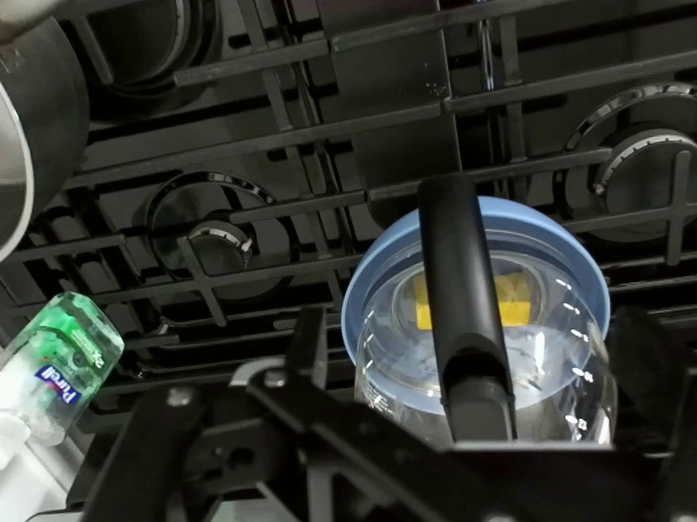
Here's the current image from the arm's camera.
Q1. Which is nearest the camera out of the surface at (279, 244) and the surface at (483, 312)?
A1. The surface at (483, 312).

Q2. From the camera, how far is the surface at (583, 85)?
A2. 31.5cm.

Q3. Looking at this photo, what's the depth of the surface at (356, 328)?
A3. 34.8cm.

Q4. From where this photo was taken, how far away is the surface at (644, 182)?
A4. 38.1cm.

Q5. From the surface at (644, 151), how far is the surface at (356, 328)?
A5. 24.0cm.

